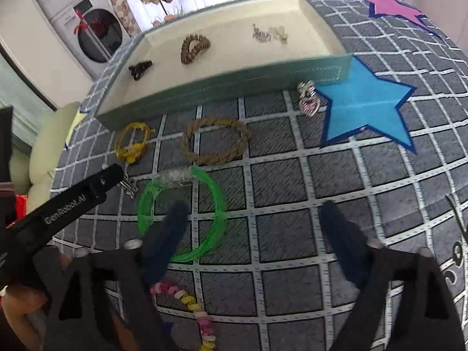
**Question:** Set the gripper width for the heart pendant: how wide is it?
**Answer:** 0.8 inches.

**Question:** depth of the heart pendant
**Answer:** 6.5 inches.

**Question:** How far off is the shallow cream-lined tray at (226, 85) from the heart pendant at (308, 97)?
**Answer:** 2.9 inches.

